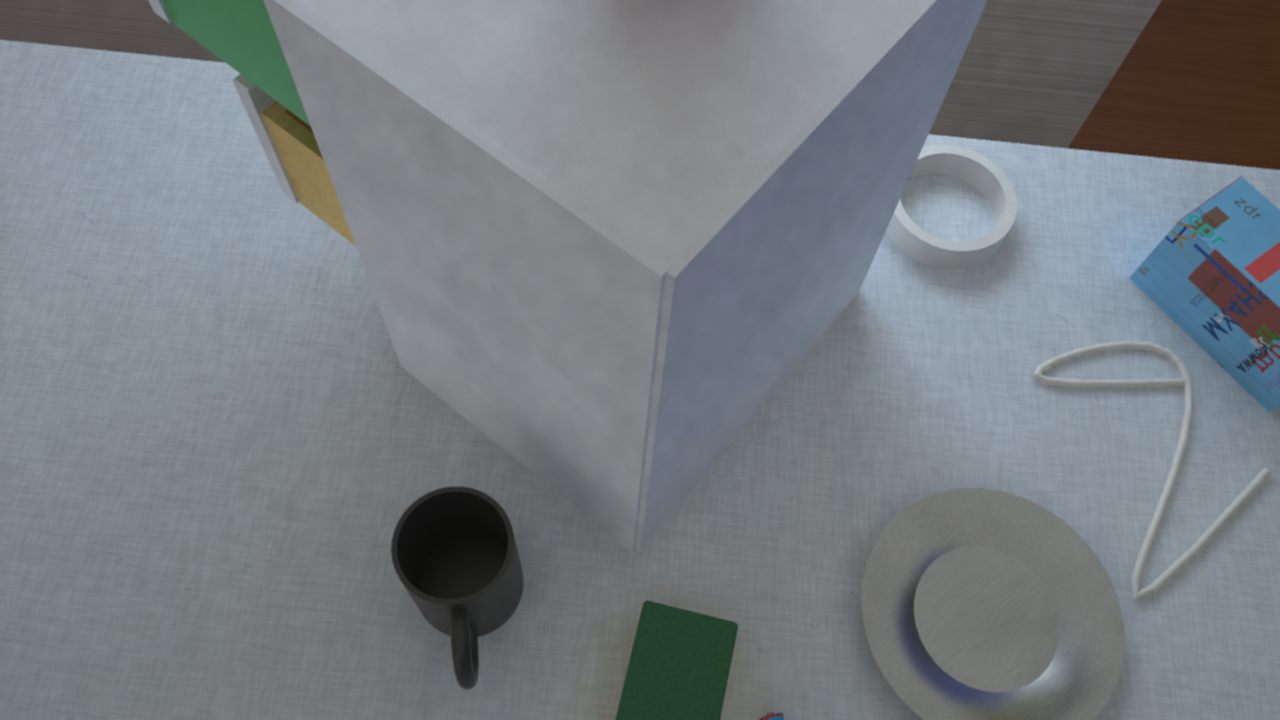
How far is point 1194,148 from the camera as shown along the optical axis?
1.627 meters

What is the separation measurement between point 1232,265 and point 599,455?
1.407 ft

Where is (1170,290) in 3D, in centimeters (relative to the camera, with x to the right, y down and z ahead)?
(36.4, -4.8, 72.6)

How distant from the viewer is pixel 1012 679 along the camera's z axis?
2.042 feet

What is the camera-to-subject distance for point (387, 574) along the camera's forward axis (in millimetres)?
641

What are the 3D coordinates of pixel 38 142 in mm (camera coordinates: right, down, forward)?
(-439, -159, 772)

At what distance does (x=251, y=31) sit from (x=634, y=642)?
0.373 meters

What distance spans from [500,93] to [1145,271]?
53.3cm

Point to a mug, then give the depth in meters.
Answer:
(459,563), 0.641 meters

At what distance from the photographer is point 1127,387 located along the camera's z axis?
71.4 cm

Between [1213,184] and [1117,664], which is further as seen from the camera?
[1213,184]

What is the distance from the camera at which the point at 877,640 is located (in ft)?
2.032

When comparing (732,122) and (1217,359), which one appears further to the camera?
(1217,359)

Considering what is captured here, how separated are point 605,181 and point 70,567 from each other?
46.1 cm

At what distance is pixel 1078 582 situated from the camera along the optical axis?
642 mm

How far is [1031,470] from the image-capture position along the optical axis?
2.250 ft

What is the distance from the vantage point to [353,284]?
72.9cm

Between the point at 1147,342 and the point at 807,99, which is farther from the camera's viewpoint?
the point at 1147,342
